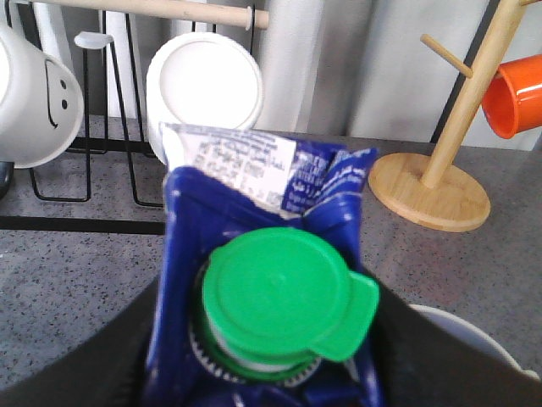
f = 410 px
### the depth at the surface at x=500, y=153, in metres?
Estimated at 0.547 m.

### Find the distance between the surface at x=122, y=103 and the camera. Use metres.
Roughly 0.388 m from the viewpoint.

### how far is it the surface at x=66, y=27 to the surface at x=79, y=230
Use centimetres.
Close to 22.3 cm.

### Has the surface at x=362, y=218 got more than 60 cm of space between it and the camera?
Nope

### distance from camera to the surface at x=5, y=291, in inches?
It's 11.7 in away.

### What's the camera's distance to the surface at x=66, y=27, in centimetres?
Roughly 43.3 cm from the viewpoint.

